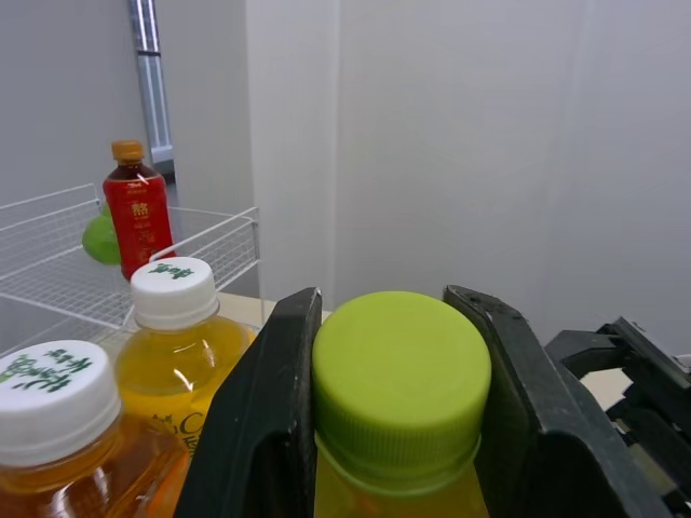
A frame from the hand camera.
Using depth, how far is point (585, 351) from point (667, 468), in inches? Answer: 1.9
Which sits further from the lens, point (585, 351) or point (141, 59)? Answer: point (141, 59)
Estimate, in the real 3D scene, the distance from point (95, 230) to point (96, 478). Use inches. Answer: 16.7
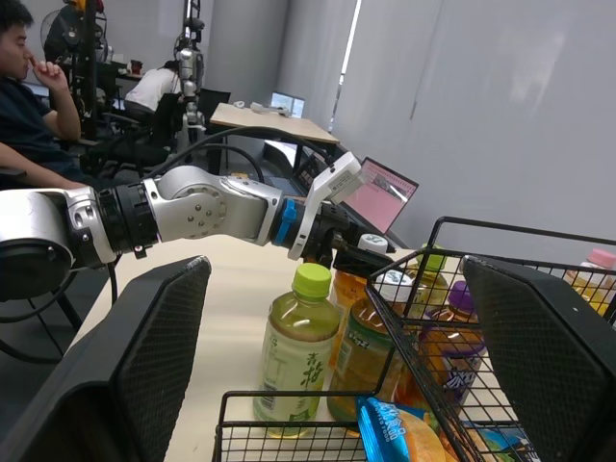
Using depth, how far is point (292, 342) from point (121, 203), in inches? Answer: 7.0
Which sits further from the lens, point (185, 387) or point (292, 342)? Answer: point (292, 342)
Estimate, in the real 3D scene, the distance from point (396, 413) to point (307, 242). Use inches. Answer: 6.4
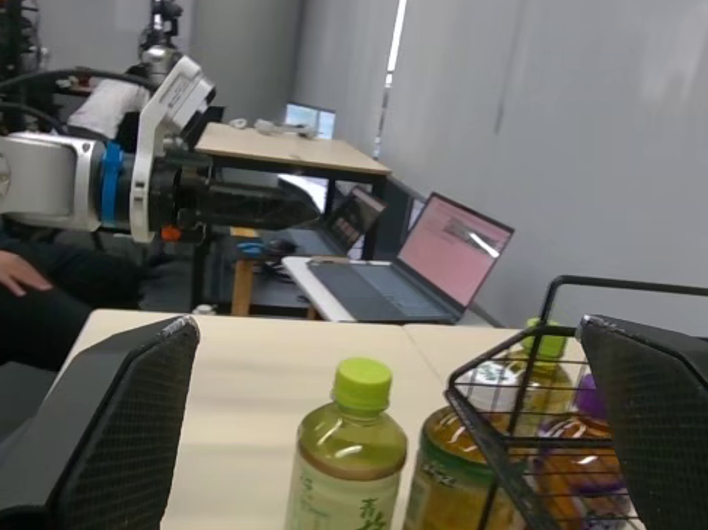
Using depth, how far is point (360, 517) from point (417, 309), in inches? Answer: 34.5
Which sits further from the lens, point (450, 245) or point (446, 447)? Answer: point (450, 245)
Estimate, in the real 3D scene, the distance from point (697, 469) to point (446, 447). Use inches. Answer: 9.9
